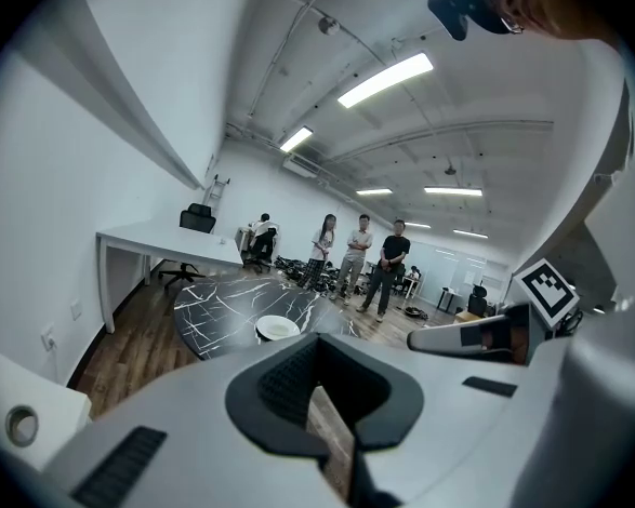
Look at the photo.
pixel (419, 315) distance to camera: 353cm
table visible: Y
